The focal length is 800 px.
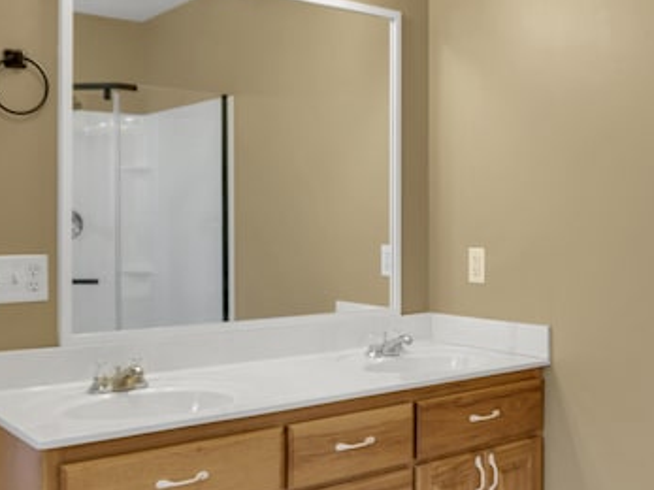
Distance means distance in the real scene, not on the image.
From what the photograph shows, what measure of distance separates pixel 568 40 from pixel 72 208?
1.53 metres

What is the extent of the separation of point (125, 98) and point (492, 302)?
52.4 inches

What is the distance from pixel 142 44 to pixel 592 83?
131cm

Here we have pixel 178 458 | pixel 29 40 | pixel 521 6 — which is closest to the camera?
pixel 178 458

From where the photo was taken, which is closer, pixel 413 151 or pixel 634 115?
pixel 634 115

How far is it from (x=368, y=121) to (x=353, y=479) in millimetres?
1301

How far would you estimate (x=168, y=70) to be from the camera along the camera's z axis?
2422mm

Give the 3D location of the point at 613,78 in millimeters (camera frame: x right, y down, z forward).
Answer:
(831, -484, 2305)

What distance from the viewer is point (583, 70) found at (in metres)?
2.39

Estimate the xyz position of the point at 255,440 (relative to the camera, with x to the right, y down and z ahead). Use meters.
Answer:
(-0.17, 0.45, 1.87)

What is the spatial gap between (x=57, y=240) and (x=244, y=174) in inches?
26.1

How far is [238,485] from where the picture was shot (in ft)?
6.04

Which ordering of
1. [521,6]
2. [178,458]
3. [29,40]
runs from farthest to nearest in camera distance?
[521,6], [29,40], [178,458]

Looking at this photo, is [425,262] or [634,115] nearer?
[634,115]

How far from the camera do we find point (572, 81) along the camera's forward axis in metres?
2.42

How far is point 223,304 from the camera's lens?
2495 millimetres

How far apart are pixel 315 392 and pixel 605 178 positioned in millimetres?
1058

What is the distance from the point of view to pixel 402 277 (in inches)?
113

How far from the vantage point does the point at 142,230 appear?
2351mm

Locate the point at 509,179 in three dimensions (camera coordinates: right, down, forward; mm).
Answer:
(599, -212, 2608)

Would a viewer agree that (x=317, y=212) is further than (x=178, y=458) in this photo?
Yes

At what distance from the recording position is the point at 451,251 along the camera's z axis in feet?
9.33

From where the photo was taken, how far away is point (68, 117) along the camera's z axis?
217 cm
